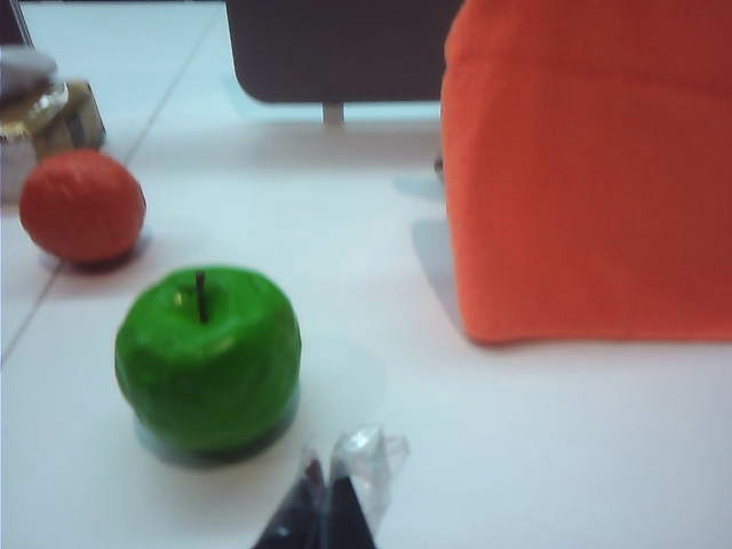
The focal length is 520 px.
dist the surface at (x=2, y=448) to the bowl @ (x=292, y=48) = not in frame
